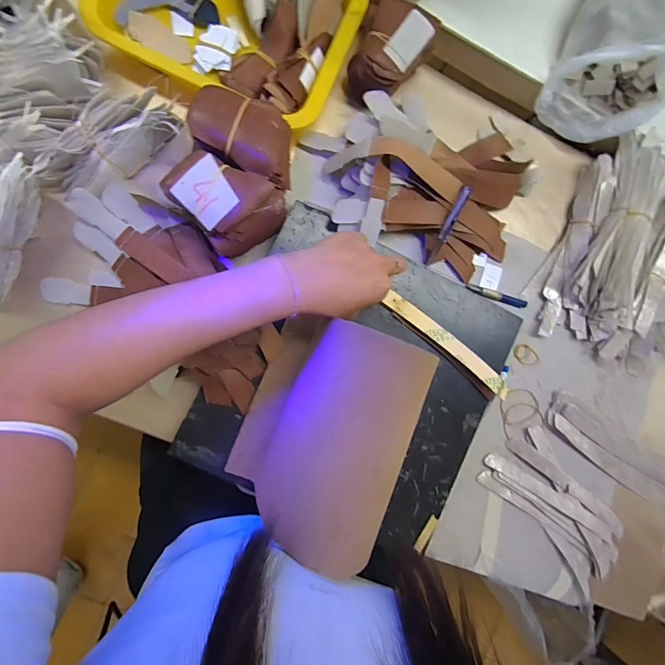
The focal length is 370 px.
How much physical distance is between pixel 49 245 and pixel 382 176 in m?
0.356

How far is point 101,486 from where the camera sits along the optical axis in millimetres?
1082

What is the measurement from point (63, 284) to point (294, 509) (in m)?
0.329

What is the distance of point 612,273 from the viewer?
437 mm

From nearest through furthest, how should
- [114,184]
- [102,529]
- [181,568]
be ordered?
1. [181,568]
2. [114,184]
3. [102,529]

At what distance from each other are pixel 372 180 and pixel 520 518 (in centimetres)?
43.6

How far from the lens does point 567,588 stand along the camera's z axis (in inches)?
18.81

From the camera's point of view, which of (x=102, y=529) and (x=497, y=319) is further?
(x=102, y=529)

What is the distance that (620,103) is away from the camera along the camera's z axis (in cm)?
43.6

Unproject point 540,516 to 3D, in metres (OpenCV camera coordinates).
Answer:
(0.252, 0.223, 0.466)

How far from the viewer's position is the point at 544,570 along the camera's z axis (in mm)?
476

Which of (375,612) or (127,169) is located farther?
(127,169)

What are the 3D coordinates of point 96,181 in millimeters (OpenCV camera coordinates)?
(-231, -148, 342)

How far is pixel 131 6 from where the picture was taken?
1.214ft

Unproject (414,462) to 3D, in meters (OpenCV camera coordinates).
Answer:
(0.092, 0.146, 0.425)

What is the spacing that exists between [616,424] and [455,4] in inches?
21.55

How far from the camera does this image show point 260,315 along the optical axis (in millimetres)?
288

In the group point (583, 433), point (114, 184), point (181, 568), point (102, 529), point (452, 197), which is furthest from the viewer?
point (102, 529)

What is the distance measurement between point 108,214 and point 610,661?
1816mm

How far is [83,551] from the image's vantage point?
1050 mm

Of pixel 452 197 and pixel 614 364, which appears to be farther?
pixel 614 364

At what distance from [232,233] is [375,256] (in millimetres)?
137

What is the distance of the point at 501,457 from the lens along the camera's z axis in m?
0.462
